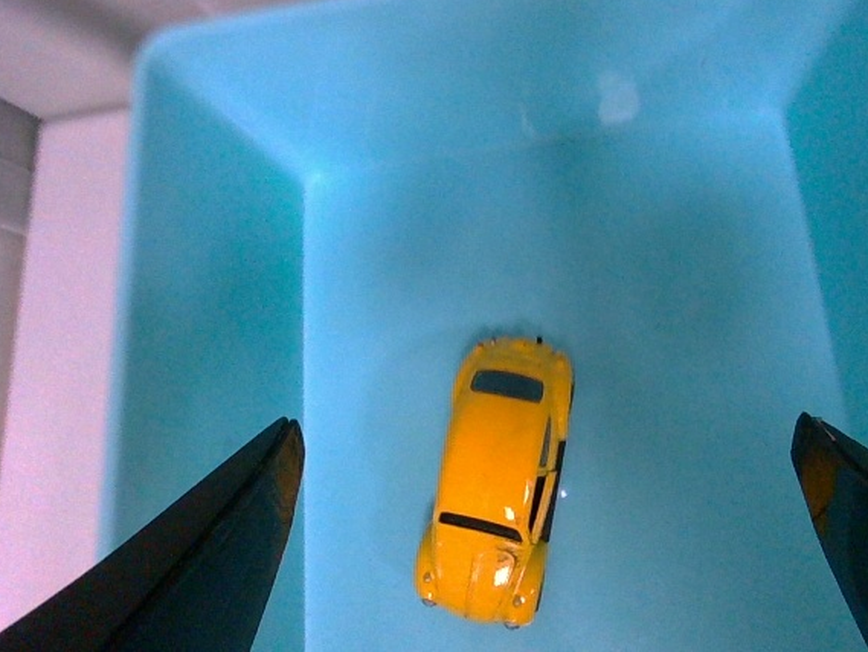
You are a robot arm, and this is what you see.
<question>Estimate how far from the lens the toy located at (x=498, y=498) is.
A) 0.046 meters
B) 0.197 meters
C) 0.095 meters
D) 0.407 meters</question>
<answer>B</answer>
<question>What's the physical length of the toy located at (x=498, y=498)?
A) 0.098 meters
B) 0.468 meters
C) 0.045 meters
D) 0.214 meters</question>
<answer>A</answer>
